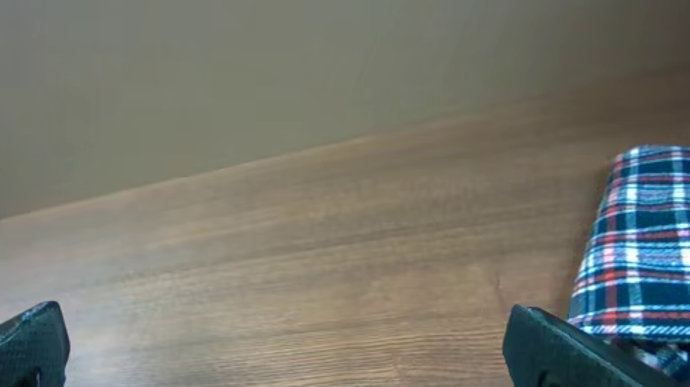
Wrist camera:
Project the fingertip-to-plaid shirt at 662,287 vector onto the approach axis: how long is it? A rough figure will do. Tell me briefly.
Estimated 0.13 m.
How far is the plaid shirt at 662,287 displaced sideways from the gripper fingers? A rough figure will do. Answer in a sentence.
I'd say 0.20 m right.
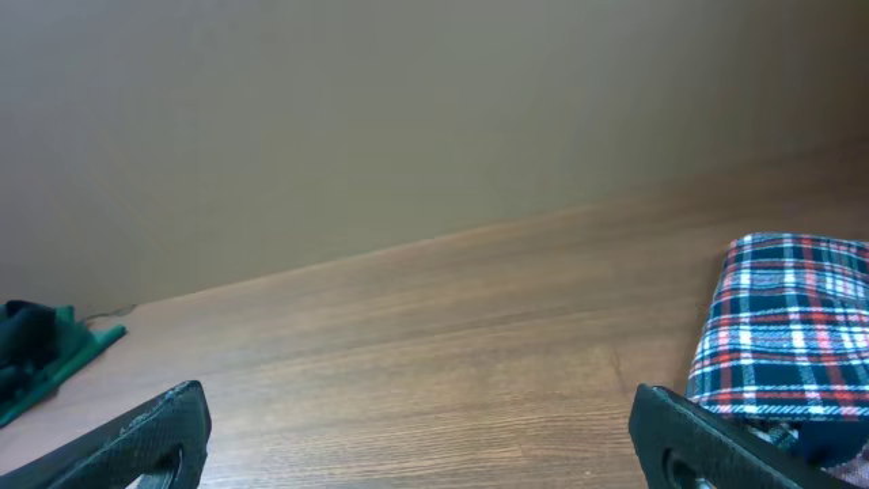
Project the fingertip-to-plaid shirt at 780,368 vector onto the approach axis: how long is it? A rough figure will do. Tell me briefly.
Estimated 0.13 m.
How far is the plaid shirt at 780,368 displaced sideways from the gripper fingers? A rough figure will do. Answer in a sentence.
I'd say 0.20 m right.
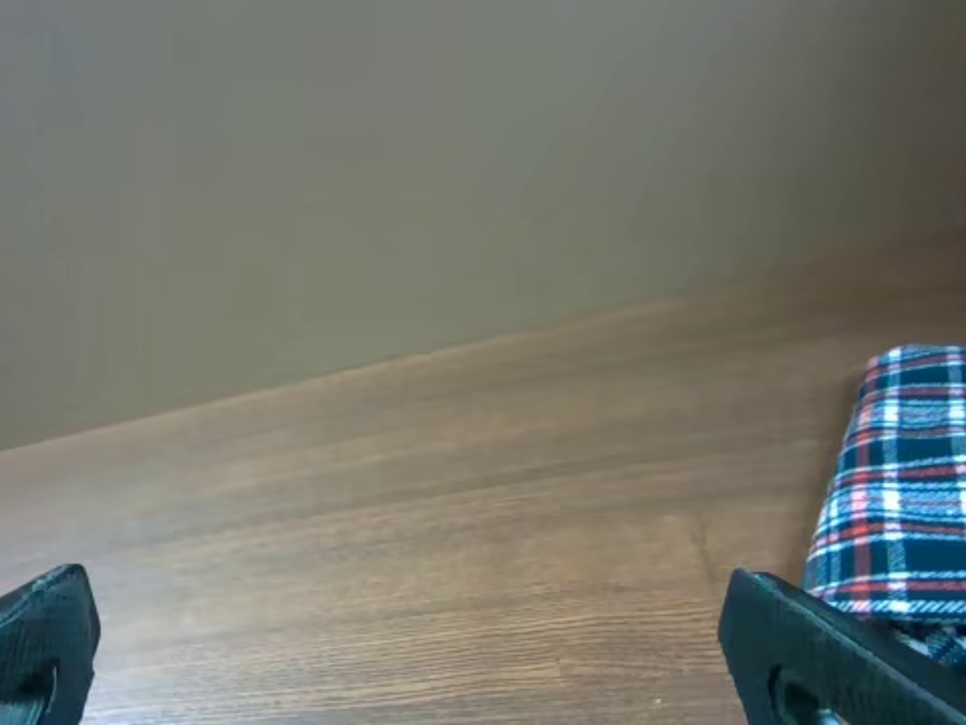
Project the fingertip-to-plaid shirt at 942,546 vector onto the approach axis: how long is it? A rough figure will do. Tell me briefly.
Estimated 0.13 m.
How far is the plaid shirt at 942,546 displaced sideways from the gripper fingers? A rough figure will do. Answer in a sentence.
I'd say 0.20 m right.
